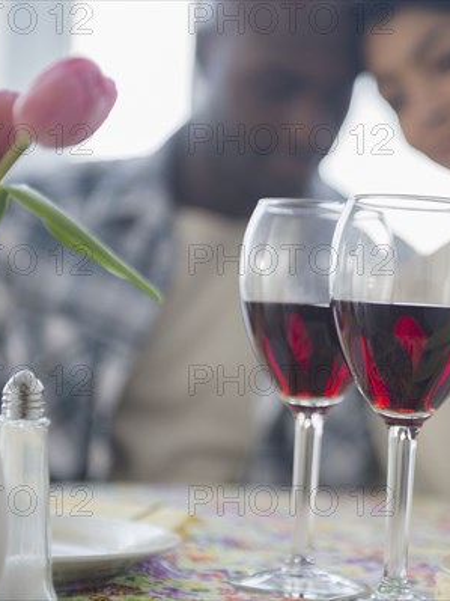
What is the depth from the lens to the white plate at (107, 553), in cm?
77.2
